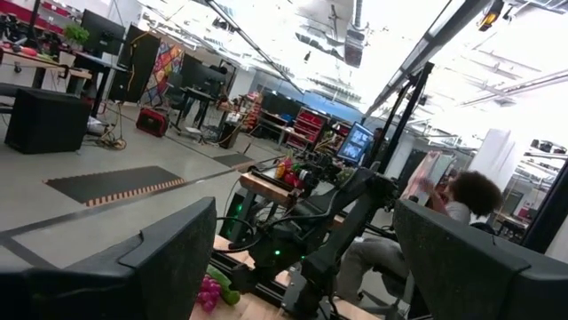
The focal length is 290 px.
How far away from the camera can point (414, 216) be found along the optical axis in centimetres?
9.2

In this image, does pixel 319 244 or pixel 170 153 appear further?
pixel 170 153

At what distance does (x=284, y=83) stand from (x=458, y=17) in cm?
379.0

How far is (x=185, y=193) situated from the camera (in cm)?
334.6

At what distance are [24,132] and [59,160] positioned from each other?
38.3 cm

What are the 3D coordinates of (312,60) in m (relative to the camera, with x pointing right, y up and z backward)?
(0.492, 1.860, -5.223)

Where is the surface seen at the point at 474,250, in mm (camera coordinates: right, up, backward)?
(45, -21, -68)

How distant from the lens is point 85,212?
2274 millimetres

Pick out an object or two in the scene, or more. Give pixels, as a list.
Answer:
- table [255, 310]

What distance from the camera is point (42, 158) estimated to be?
9.227 ft

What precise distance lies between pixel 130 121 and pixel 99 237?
3.810 meters

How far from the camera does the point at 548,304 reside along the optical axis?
0.051 m

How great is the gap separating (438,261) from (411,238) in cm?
1.4

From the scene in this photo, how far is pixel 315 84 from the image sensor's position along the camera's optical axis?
5302 millimetres

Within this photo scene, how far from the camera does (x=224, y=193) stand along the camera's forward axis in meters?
3.801

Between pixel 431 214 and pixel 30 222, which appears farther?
pixel 30 222

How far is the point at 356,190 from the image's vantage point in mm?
642

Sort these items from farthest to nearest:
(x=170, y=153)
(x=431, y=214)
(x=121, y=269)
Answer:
(x=170, y=153) → (x=431, y=214) → (x=121, y=269)
